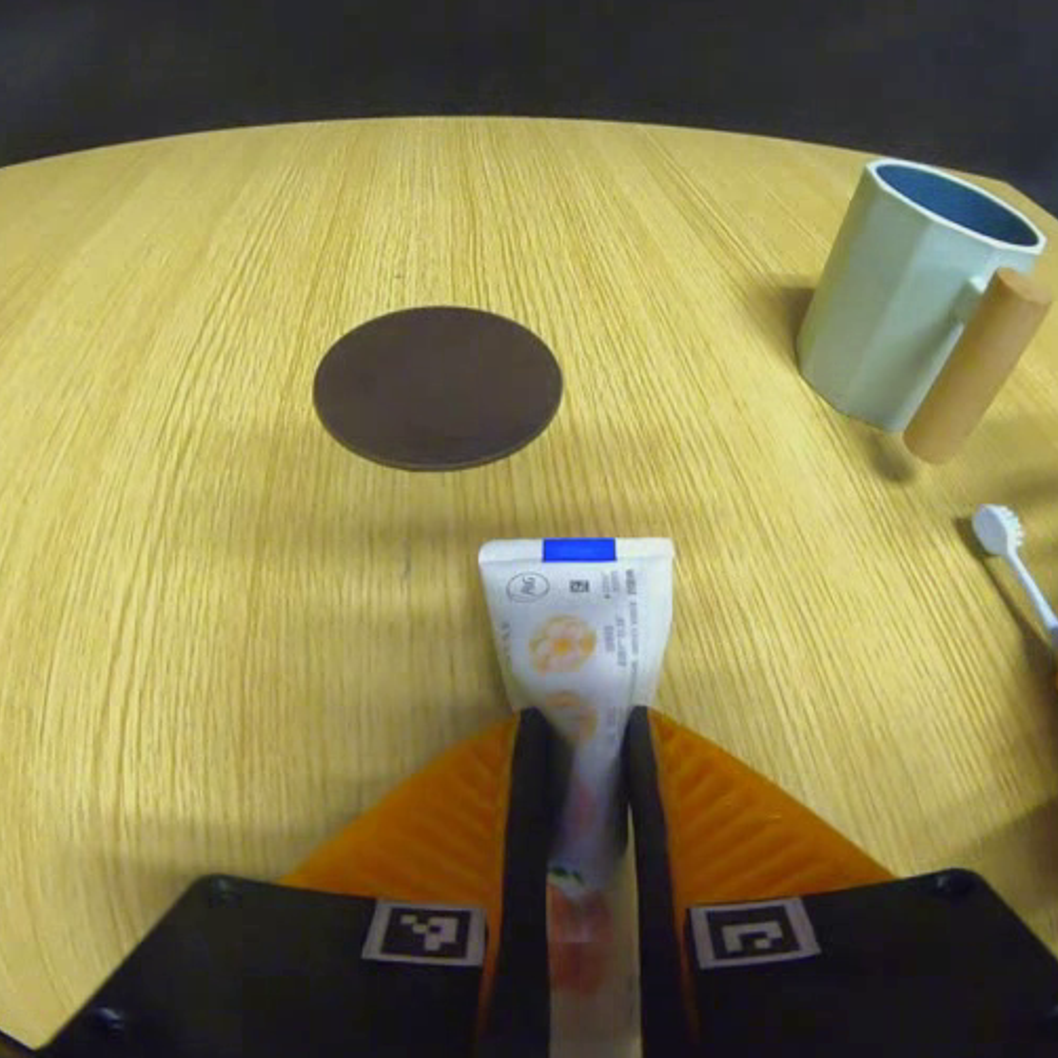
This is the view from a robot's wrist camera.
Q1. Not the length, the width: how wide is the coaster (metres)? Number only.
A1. 0.095

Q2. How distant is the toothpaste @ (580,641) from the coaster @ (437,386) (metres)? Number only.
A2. 0.142

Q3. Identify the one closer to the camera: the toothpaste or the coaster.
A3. toothpaste

